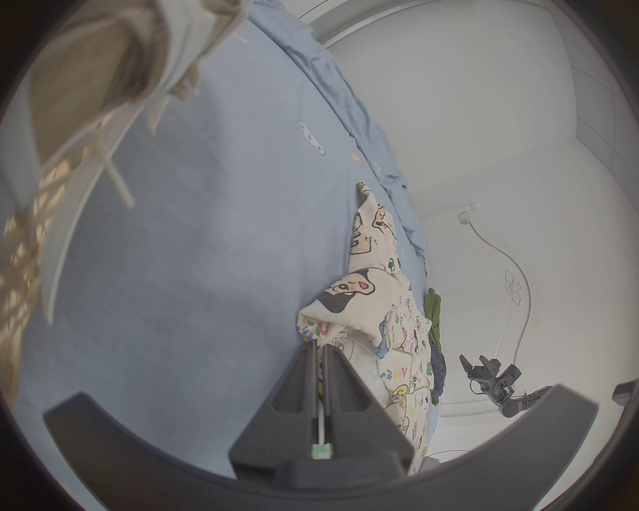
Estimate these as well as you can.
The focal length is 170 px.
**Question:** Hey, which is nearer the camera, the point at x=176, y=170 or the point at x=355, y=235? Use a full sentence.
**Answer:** Between the point at x=176, y=170 and the point at x=355, y=235, the lens is nearest to the point at x=176, y=170.

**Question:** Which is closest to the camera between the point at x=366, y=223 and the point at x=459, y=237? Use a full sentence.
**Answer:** Between the point at x=366, y=223 and the point at x=459, y=237, the one more in the foreground is the point at x=366, y=223.

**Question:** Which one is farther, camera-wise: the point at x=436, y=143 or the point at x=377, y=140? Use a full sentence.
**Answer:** Comparing the point at x=436, y=143 with the point at x=377, y=140, the object at greater depth is the point at x=436, y=143.

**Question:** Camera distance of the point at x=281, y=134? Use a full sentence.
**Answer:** The point at x=281, y=134 appears at a camera distance of 134 mm.

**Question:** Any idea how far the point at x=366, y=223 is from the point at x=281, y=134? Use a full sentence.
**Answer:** Taking depth into account, the point at x=366, y=223 and the point at x=281, y=134 are 150 mm apart.

